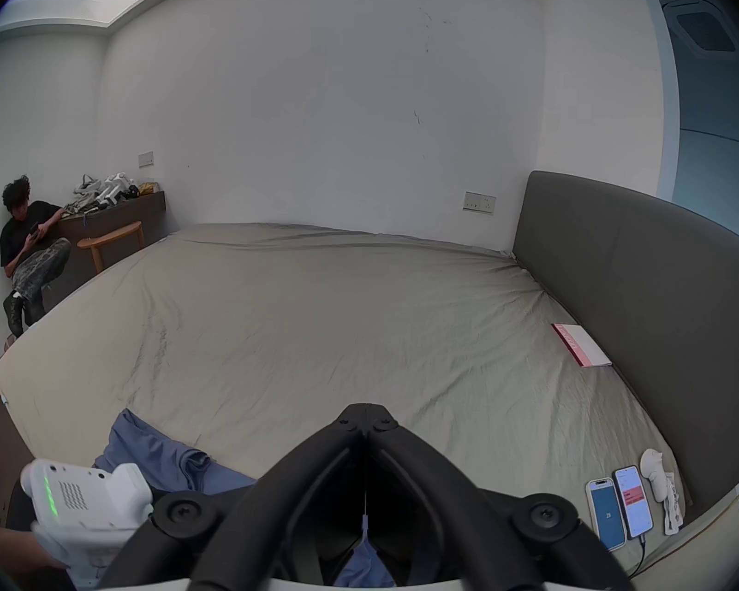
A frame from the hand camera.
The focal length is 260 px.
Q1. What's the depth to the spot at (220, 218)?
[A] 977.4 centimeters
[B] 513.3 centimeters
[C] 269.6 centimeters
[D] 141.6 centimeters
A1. [D] 141.6 centimeters

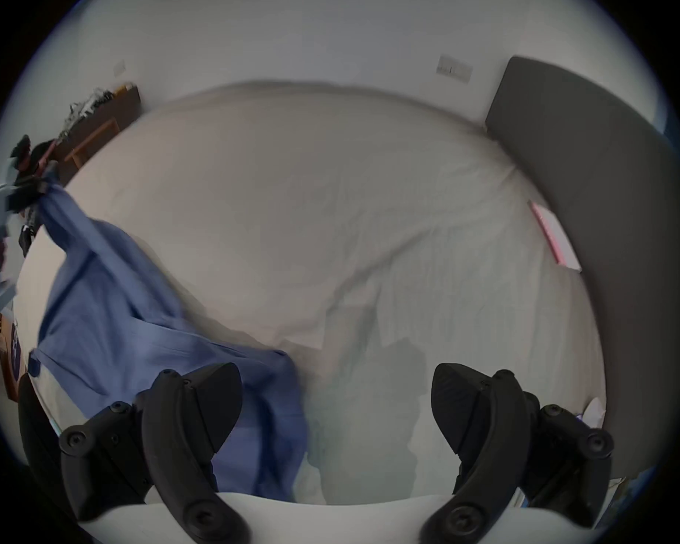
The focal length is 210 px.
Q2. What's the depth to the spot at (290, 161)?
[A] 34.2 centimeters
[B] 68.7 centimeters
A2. [A] 34.2 centimeters

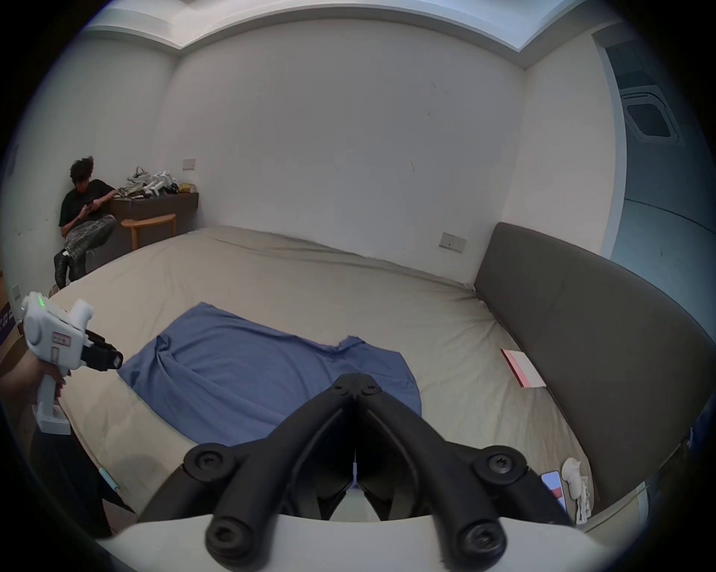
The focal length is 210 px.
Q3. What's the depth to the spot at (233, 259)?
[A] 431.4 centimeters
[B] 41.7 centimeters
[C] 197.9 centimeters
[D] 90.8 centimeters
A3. [D] 90.8 centimeters

